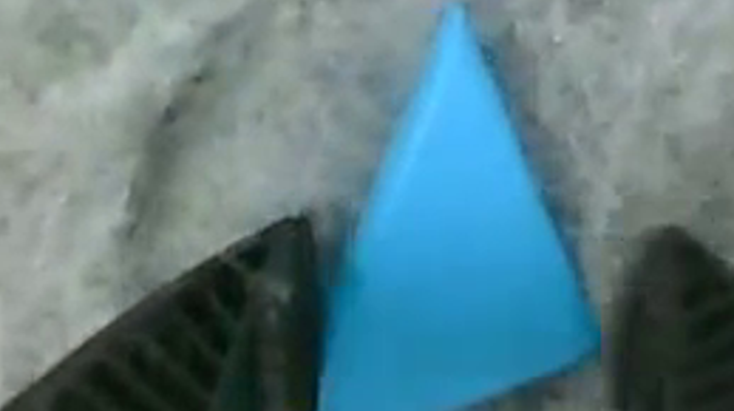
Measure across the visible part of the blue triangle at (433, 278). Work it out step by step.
True size ≈ 2.6 cm
Endpoints: (345, 241), (596, 347)
Size in the image = √((596 - 345)² + (347 - 241)²) = 272 px
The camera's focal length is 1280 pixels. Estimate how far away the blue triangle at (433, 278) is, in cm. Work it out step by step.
Depth = focal length × true size / size in the image = 1280 × 2.6 / 272 = 12.2 cm
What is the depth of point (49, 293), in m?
0.121
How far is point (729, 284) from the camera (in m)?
0.113
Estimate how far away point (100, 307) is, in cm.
12.2
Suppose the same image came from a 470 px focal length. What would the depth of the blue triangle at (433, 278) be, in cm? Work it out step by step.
Depth = focal length × true size / size in the image = 470 × 2.6 / 272 = 4.5 cm
